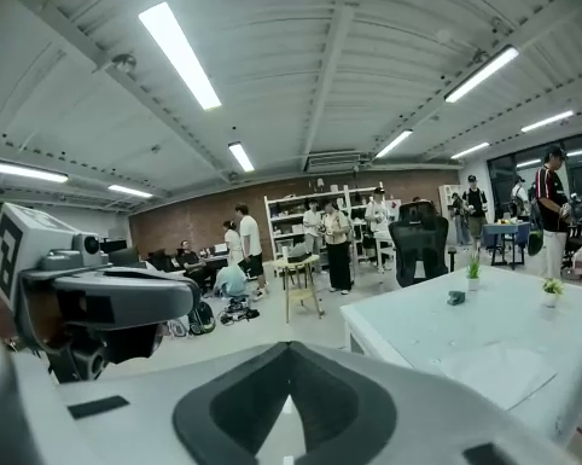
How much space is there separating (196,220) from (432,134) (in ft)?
21.546

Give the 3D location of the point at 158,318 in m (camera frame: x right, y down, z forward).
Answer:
(-0.088, 0.055, 0.097)

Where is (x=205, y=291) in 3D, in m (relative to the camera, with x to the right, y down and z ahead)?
(-1.922, 1.305, 3.721)

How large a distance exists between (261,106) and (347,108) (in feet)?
4.641

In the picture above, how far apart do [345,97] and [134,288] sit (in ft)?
10.865

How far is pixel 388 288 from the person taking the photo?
256.1 centimetres

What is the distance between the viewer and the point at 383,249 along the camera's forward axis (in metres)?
2.854

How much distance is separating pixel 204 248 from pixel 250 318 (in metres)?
3.236

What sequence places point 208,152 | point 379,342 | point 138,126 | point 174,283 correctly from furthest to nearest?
1. point 208,152
2. point 138,126
3. point 379,342
4. point 174,283

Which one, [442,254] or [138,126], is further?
[138,126]

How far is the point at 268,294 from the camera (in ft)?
10.607

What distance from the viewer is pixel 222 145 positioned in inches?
131.23

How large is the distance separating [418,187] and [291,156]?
392.6 centimetres

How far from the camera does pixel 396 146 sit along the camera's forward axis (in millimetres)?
4370

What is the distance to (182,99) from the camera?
1.881 metres

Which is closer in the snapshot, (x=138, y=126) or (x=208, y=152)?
(x=138, y=126)

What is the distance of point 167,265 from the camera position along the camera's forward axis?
9.811 ft

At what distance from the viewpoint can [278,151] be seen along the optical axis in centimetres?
408.8

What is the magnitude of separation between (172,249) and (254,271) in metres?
3.327

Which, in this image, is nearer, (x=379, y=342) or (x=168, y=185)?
(x=379, y=342)

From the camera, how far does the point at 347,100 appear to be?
100.48 inches

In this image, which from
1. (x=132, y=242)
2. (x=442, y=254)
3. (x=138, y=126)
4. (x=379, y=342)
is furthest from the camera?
(x=132, y=242)

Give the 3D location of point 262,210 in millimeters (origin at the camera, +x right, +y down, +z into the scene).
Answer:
(-769, -599, 4936)
